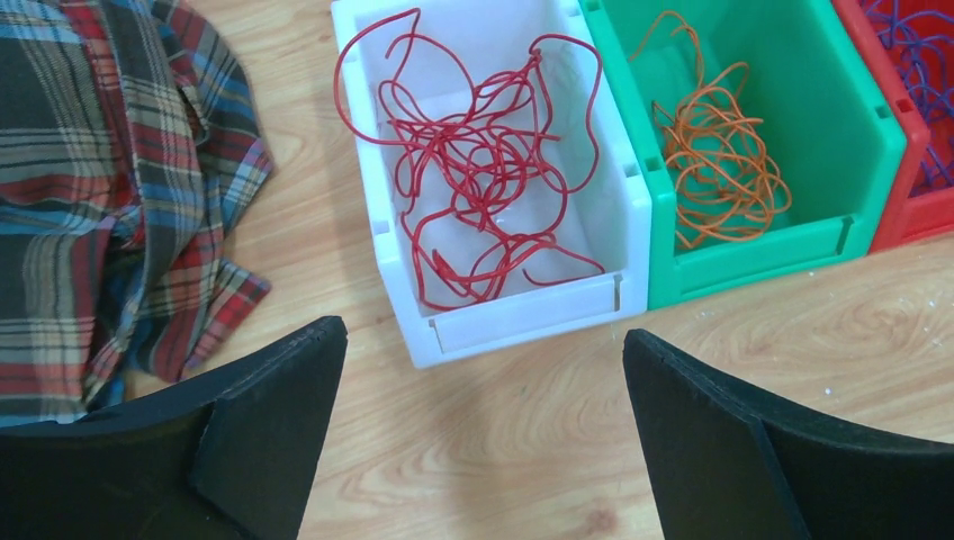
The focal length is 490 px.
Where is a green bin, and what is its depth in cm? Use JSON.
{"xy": [833, 135], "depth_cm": 24.2}
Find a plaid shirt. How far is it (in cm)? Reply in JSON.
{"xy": [137, 165], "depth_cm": 23.6}
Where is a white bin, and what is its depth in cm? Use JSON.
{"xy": [488, 28], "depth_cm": 26.3}
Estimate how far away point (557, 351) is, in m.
0.270
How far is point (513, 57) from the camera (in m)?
0.284
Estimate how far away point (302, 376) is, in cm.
11.7
